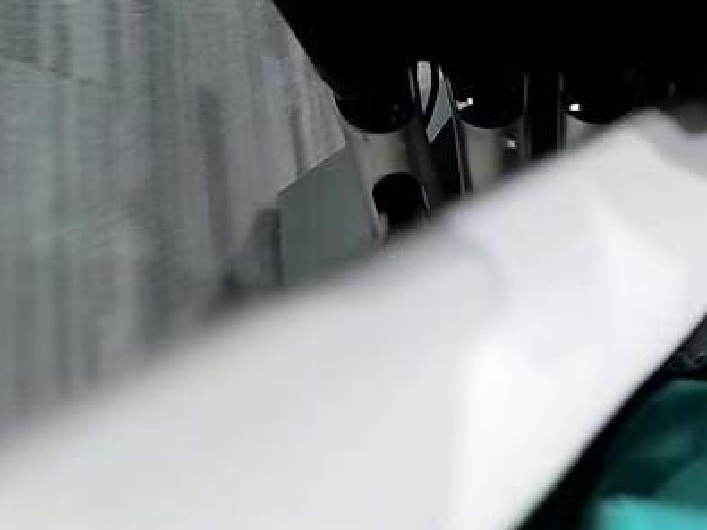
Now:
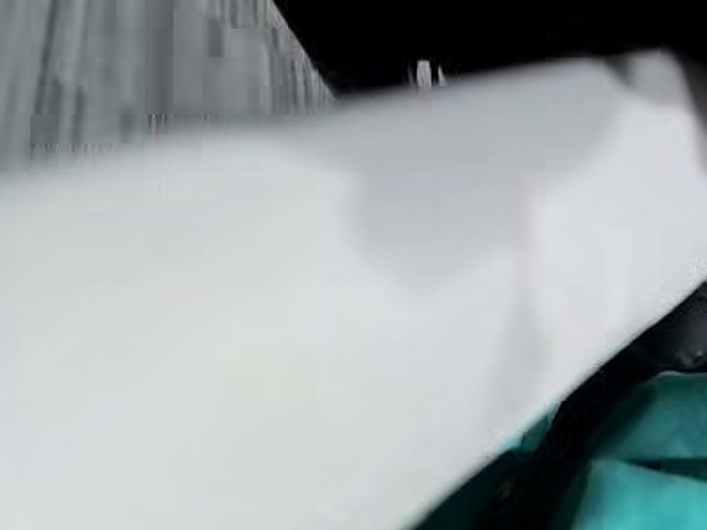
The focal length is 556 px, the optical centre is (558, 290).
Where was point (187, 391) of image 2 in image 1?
out of view
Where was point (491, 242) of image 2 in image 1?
out of view
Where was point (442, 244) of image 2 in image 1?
out of view
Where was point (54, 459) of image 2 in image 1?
out of view
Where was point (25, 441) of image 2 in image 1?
out of view
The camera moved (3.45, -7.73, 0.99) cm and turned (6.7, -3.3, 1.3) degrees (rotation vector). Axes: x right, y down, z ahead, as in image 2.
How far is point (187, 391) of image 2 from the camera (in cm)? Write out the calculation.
In image 1: out of view, so can't triangulate
Depth by eye ~ 4.5 cm
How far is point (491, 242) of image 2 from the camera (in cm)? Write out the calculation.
In image 1: out of view, so can't triangulate
Depth by eye ~ 6.0 cm
